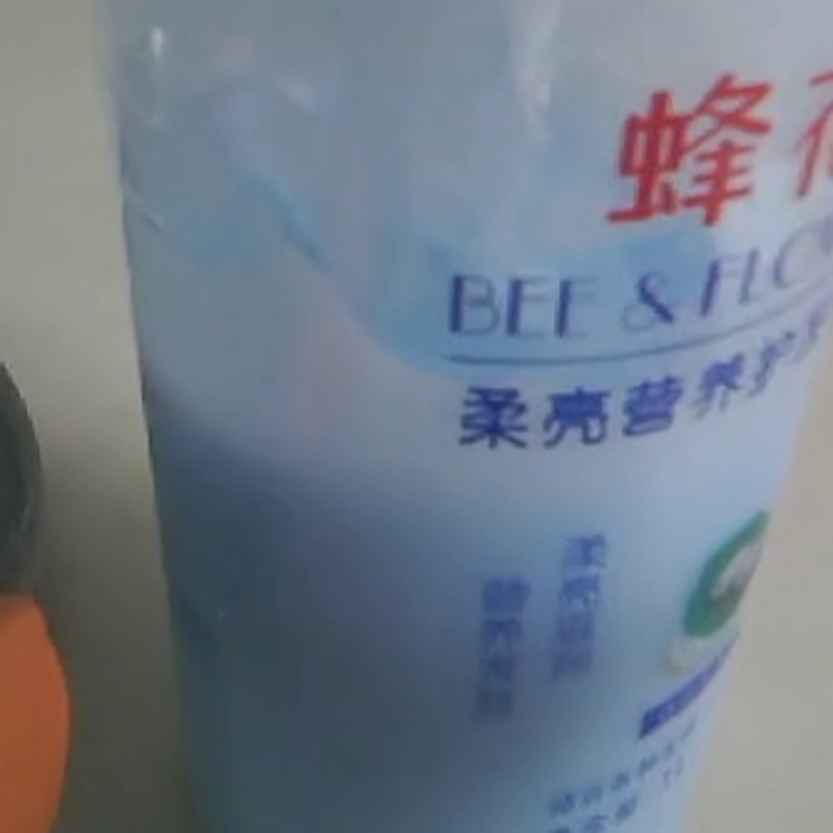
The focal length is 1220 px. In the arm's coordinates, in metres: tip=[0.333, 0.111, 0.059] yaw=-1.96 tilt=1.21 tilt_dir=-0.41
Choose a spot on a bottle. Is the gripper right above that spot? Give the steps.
Bottle: at (498, 411)
Where the gripper would land: below the picture
Gap right in the picture ≈ -0.005 m
Gap up in the picture ≈ 0.017 m
Picture right, in the arm's axes = (cos(yaw), sin(yaw)) = (cos(-1.96), sin(-1.96)) = (-0.379, -0.925)
Picture up, in the arm's axes = (-sin(yaw), cos(yaw)) = (0.925, -0.379)
Move = gap right · picture right + gap up · picture up = -0.005 · (-0.379, -0.925) + 0.017 · (0.925, -0.379) = (0.018, -0.002) m
New position = tip + move = (0.333, 0.111) + (0.018, -0.002) = (0.351, 0.109) m
Distance to move = √(0.018² + (-0.002)²) = 0.018 m
Lined up (within 0.02 m)? 0.018 < 0.02, so yes
